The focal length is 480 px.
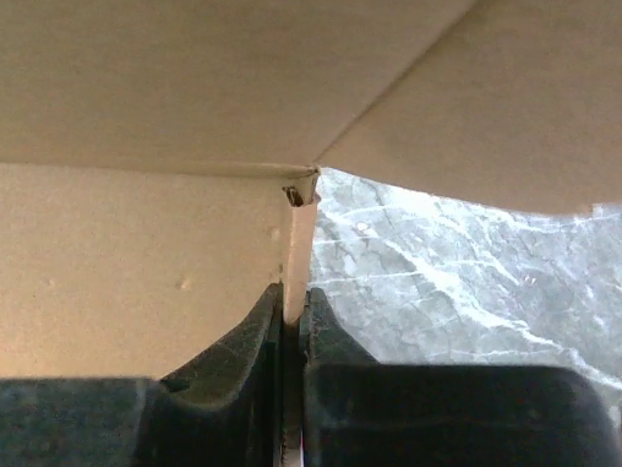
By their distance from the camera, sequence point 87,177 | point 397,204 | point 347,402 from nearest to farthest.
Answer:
1. point 347,402
2. point 87,177
3. point 397,204

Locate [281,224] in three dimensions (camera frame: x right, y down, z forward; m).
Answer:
(-0.010, -0.003, 0.163)

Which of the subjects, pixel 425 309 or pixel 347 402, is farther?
pixel 425 309

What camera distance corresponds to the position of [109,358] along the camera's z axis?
0.166 meters

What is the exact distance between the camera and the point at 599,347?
0.186 meters

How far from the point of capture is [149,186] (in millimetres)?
157

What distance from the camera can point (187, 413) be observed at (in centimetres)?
3.8

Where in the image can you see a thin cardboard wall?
(298, 266)

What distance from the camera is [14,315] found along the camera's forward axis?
0.532ft

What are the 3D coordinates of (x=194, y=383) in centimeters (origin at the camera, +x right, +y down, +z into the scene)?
(-1.8, 2.4, 7.6)

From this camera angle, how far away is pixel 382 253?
0.177 meters

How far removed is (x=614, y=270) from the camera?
18.5cm

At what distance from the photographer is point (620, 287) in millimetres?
185

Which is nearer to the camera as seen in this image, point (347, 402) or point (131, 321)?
point (347, 402)

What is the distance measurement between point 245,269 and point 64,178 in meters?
0.066

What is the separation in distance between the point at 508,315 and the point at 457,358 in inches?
1.01

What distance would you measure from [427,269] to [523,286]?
3.8cm

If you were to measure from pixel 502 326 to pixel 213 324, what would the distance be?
0.108 meters
